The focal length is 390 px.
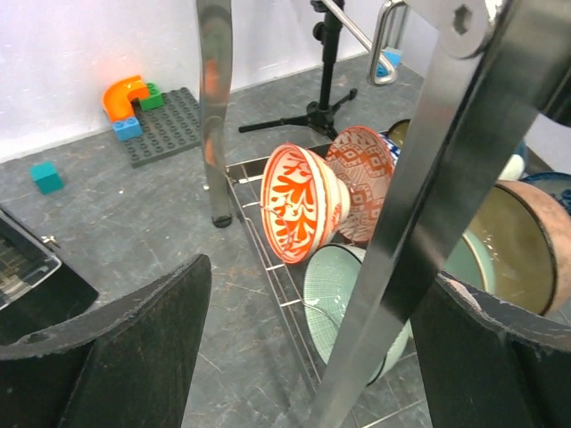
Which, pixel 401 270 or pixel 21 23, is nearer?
pixel 401 270

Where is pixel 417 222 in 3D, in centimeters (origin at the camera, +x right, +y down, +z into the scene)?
(2.8, 0.2, 7.9)

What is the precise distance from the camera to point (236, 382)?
0.353 metres

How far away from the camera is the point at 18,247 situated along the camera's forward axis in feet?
1.069

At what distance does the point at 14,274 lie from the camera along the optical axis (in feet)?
1.091

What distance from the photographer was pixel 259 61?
0.649 m

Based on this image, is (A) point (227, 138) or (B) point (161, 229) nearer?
(B) point (161, 229)

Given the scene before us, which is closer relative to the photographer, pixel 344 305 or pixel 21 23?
pixel 344 305

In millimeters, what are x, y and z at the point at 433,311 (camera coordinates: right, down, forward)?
(43, 29, 110)

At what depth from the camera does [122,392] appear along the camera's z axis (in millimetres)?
81

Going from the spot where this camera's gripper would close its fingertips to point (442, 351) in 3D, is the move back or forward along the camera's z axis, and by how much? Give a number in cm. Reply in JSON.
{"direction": "back", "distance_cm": 4.5}

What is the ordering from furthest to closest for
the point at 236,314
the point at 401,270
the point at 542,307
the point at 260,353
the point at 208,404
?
the point at 236,314
the point at 260,353
the point at 208,404
the point at 542,307
the point at 401,270

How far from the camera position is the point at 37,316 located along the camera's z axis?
0.352 metres

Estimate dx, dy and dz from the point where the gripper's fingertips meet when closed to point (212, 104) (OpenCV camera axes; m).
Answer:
(-0.063, -0.102, 0.147)

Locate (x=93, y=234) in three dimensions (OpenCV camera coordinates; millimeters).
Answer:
(-217, 24, 451)

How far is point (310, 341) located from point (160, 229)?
21.6 cm

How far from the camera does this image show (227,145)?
21.71 inches

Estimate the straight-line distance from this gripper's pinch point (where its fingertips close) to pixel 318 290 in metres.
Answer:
0.196

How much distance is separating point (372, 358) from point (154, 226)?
1.233 feet

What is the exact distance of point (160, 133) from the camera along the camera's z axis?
1.795 ft

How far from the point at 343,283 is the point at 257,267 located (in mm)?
134

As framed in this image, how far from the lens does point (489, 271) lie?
275mm

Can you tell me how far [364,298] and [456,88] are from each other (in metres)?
0.066

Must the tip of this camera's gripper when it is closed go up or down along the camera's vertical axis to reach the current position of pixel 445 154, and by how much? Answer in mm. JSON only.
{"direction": "up", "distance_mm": 30}

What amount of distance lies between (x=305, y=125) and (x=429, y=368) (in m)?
0.482

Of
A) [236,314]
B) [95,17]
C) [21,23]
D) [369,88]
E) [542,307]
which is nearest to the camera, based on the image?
[542,307]

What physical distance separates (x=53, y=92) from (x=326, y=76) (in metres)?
0.359
